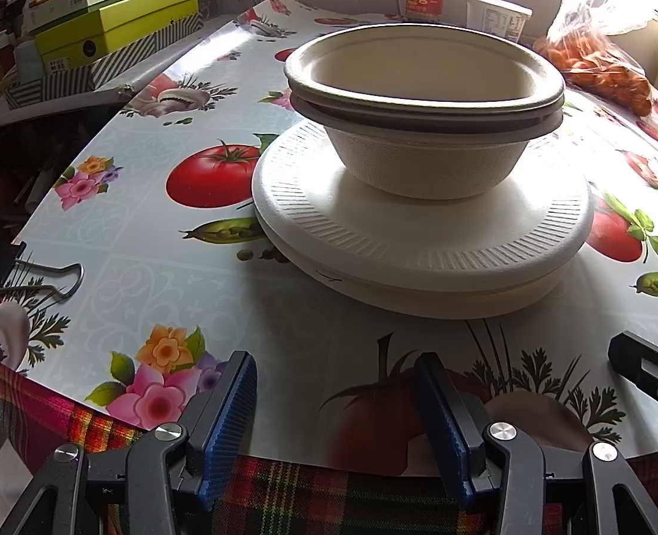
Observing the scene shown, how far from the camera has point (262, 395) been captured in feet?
0.397

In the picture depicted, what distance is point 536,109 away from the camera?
0.343 ft

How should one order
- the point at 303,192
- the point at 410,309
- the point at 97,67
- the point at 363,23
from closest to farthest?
the point at 410,309, the point at 303,192, the point at 97,67, the point at 363,23

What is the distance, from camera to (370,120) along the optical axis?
0.119 metres

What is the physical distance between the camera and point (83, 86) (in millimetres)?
348

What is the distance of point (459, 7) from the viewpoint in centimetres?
59.0

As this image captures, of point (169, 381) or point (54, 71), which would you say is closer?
point (169, 381)

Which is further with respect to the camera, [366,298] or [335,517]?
[366,298]

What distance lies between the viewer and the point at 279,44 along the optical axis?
0.410m

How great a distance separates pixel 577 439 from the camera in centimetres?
10.3

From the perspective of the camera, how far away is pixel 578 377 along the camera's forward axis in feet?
0.396

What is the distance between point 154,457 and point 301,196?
12.8 centimetres

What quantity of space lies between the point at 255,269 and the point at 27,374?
0.121 metres

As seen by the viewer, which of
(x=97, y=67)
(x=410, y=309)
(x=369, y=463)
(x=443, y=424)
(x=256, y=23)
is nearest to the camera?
(x=443, y=424)

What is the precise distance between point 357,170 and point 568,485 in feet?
0.479

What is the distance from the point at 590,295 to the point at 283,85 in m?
0.297

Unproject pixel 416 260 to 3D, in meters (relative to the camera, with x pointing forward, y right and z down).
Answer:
(0.127, 0.031, -0.003)

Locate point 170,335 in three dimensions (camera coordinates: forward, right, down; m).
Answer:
(0.136, -0.064, 0.027)

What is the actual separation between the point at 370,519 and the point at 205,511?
0.181 feet

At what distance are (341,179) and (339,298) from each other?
65mm

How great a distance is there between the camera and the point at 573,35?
1.250 ft

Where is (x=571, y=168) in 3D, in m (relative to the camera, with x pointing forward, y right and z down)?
(0.160, 0.130, -0.053)

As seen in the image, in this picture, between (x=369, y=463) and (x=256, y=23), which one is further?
(x=256, y=23)
